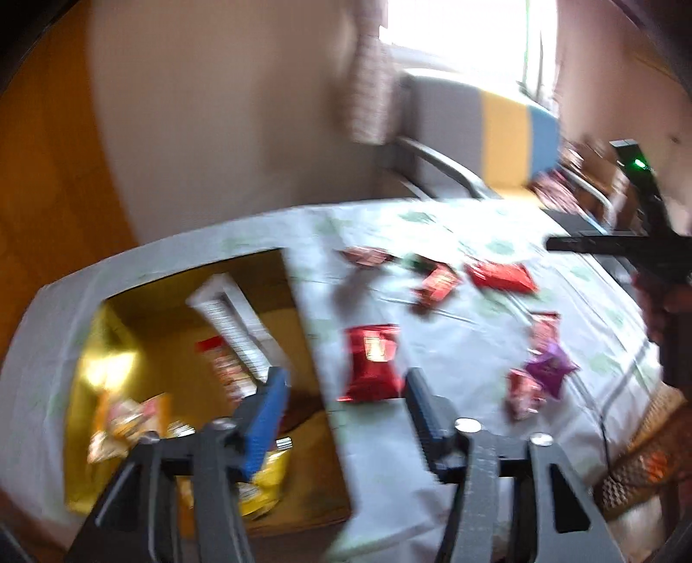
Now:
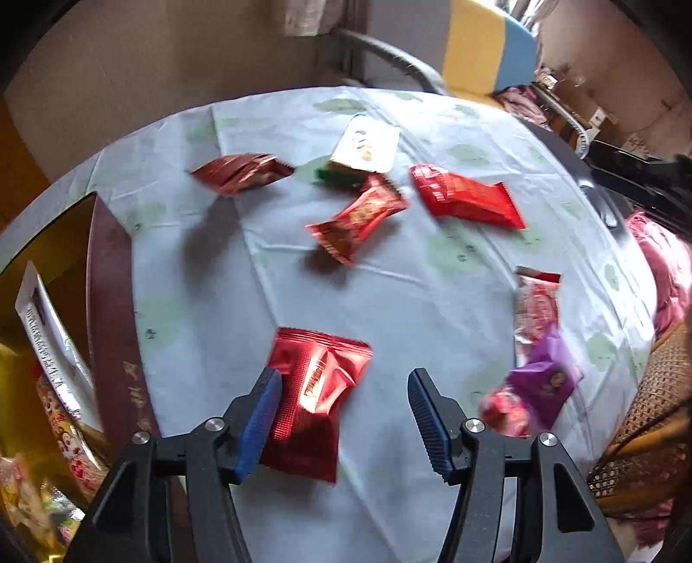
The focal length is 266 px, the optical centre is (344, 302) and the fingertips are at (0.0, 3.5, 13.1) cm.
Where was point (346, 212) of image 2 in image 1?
[430, 283]
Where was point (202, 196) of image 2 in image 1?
[340, 268]
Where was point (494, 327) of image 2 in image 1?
[515, 344]
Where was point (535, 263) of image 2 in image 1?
[543, 309]
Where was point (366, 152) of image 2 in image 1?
[437, 250]
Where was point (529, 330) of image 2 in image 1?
[537, 345]
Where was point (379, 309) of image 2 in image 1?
[447, 332]
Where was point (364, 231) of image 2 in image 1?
[439, 295]
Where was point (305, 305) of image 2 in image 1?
[408, 328]
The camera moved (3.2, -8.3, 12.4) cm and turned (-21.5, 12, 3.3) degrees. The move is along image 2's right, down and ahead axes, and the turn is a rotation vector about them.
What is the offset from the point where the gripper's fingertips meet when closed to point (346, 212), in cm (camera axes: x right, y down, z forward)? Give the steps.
In image 1: (430, 283)
Lens distortion: small
Without the rotation = (430, 283) rotated by (21.5, -12, -3.3) degrees = (372, 174)
Disparity in y = 174 - 212 = -38 px
Pixels from centre = 174 - 302 = -128 px
Depth = (focal length × move down - pixels from centre × move ahead) / disparity = (266 × (-8.3) - (-128) × 12.4) / (-38) = (-2207.8 - (-1587.2)) / (-38) = -620.6 / (-38) = 16.3 cm
Right of the camera ≈ 0.2 cm
Down from the camera ≈ -5.7 cm
From the fingertips = (right, down, depth) - fingertips = (0.2, -5.7, 16.3) - (0.0, 3.5, 13.1) = (0.2, -9.2, 3.2) cm
Between the fingers? no
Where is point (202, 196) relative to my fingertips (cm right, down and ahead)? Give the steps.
In image 1: (340, 268)
Lens distortion: too large to triangulate
Estimated depth ≈ 17.9 cm
Right of the camera ≈ -11.3 cm
Down from the camera ≈ -8.4 cm
From the fingertips = (right, down, depth) - fingertips = (-11.3, -8.4, 17.9) - (0.0, 3.5, 13.1) = (-11.3, -11.9, 4.8) cm
Between the fingers? no
